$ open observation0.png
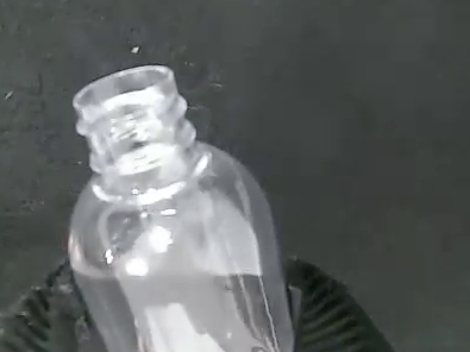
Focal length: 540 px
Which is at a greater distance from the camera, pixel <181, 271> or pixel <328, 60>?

Pixel <328, 60>.

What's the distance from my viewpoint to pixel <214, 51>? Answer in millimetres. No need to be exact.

157 millimetres from the camera.

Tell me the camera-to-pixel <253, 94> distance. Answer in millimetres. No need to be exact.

Depth: 163 millimetres.

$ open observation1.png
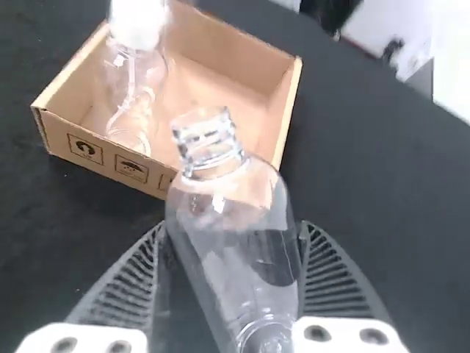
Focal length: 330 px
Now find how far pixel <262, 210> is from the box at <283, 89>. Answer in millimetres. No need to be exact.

It comes to 198 millimetres.

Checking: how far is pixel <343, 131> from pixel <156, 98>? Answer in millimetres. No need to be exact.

It's about 182 millimetres.

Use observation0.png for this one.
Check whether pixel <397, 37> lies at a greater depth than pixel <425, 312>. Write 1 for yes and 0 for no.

0

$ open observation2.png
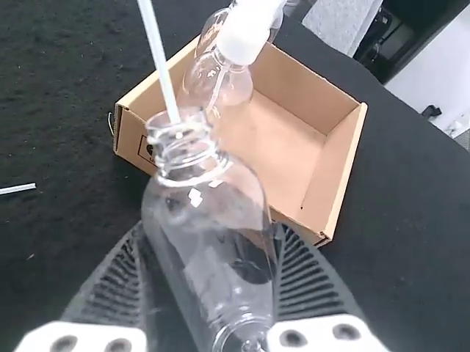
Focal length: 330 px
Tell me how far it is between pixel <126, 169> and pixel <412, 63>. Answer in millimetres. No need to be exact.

Roughly 1145 millimetres in a straight line.

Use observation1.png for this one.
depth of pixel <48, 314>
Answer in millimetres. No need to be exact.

Maybe 189 millimetres.

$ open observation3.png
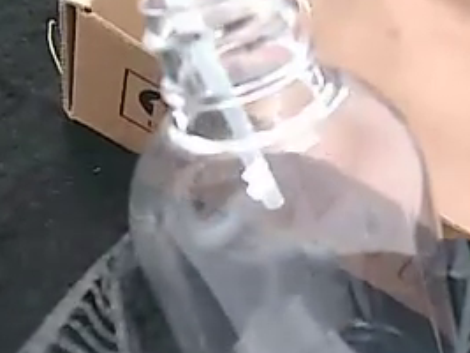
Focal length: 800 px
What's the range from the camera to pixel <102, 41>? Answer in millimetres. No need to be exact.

That's 210 millimetres.

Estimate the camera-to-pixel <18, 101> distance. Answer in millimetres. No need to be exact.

About 246 millimetres.

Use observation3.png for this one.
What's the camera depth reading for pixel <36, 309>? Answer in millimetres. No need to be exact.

That's 217 millimetres.

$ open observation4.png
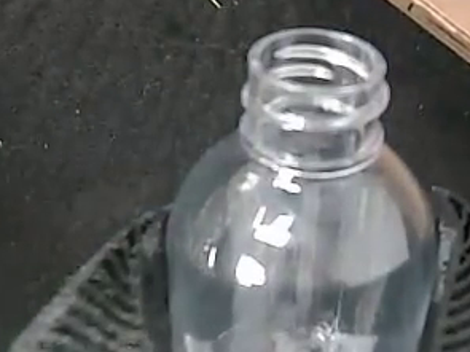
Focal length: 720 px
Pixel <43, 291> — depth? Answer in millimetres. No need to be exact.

Close to 227 millimetres.

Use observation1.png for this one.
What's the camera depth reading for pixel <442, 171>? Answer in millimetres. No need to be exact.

Looks like 347 millimetres.

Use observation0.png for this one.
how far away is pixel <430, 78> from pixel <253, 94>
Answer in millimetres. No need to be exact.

Looks like 53 millimetres.

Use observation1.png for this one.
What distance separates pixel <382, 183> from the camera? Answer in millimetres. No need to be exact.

The depth is 314 millimetres.

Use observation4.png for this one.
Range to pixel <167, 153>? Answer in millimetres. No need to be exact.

214 millimetres.

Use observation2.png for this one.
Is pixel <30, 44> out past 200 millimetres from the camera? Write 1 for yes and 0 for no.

1

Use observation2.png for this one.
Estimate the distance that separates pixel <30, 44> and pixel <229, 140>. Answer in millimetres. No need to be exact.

Estimated: 169 millimetres.

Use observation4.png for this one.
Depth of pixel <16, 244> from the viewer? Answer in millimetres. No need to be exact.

Approximately 227 millimetres.

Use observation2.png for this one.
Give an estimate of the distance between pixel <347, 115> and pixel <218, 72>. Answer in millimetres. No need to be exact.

Roughly 162 millimetres in a straight line.

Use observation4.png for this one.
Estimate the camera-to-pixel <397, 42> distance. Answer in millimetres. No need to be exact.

That's 197 millimetres.

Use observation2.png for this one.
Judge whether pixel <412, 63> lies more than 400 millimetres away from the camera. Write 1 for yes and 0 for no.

1

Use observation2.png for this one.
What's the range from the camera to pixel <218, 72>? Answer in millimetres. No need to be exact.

Roughly 179 millimetres from the viewpoint.

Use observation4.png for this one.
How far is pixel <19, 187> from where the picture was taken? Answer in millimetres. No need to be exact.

About 224 millimetres.

